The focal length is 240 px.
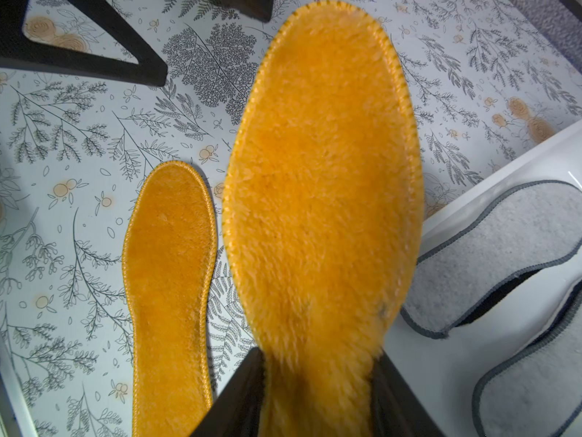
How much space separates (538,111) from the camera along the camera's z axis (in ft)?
0.972

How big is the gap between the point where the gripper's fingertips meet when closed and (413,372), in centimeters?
17.2

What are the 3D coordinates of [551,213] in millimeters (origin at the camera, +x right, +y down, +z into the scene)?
(279, -5, 236)

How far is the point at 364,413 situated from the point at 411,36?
1.327 feet

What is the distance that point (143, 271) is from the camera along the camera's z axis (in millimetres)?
221

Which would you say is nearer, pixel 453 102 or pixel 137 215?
pixel 137 215

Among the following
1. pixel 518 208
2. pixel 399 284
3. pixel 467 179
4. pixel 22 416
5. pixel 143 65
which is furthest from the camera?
pixel 467 179

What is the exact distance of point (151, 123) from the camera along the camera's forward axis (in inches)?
10.57

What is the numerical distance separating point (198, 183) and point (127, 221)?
0.235 feet

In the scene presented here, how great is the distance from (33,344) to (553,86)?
2.082ft

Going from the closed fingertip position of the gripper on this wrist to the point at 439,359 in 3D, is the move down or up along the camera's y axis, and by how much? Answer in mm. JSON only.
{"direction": "down", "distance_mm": 70}

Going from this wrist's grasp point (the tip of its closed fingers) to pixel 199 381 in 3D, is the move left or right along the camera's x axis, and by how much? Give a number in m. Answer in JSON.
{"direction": "left", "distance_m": 0.081}

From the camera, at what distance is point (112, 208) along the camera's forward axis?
0.801 ft

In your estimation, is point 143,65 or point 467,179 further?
point 467,179

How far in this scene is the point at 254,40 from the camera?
1.001ft

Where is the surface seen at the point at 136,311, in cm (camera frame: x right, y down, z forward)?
(-12.6, 7.2, 21.4)

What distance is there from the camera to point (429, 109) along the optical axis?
0.948 feet

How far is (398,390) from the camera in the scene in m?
0.070

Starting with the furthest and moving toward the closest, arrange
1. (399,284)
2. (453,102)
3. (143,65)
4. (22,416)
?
(453,102) → (22,416) → (143,65) → (399,284)

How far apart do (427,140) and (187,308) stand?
30.1cm

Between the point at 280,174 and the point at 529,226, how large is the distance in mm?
284

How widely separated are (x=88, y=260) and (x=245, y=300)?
216 mm

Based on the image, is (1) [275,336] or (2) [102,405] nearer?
(1) [275,336]

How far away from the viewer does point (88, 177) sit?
0.251 m

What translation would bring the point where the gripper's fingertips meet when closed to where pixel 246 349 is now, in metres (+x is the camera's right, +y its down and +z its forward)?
(-0.046, 0.052, 0.117)

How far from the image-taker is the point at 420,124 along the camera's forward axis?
28.2 cm

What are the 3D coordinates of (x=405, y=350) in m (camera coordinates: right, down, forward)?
(0.105, 0.113, 0.214)
